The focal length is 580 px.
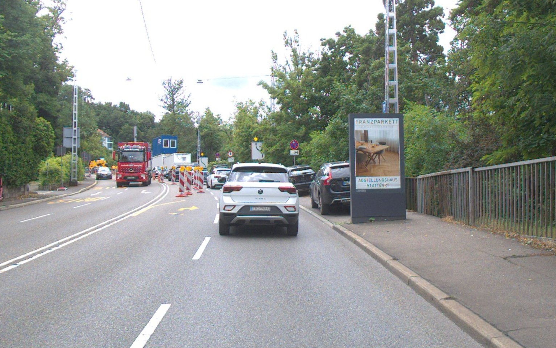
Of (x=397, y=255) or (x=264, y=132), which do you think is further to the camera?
(x=264, y=132)

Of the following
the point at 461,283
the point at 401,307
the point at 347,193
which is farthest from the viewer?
the point at 347,193

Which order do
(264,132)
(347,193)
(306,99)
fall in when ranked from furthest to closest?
1. (264,132)
2. (306,99)
3. (347,193)

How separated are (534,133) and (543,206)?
297cm

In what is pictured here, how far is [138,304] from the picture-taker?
662cm

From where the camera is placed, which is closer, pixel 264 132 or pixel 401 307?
pixel 401 307

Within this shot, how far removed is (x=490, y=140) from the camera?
17653 millimetres

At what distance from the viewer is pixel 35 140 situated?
31.2m

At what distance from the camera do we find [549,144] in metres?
13.1

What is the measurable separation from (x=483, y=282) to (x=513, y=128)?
8.59m

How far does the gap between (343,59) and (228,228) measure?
1459 inches

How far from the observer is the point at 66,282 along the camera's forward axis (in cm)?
782

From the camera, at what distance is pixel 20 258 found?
9.93 metres

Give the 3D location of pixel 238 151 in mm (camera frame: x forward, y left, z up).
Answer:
(66664, 4490, 2467)

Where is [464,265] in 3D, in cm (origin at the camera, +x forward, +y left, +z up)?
(813, -262, -122)

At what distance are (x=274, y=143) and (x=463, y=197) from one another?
34.5 m

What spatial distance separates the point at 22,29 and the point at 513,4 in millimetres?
26741

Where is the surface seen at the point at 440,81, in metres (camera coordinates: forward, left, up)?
(34.69, -9.79, 5.30)

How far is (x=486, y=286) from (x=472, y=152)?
1340 centimetres

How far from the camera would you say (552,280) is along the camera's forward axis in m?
6.86

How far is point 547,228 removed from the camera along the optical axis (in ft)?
32.7

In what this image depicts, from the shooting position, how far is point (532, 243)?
953 cm

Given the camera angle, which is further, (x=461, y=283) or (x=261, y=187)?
(x=261, y=187)
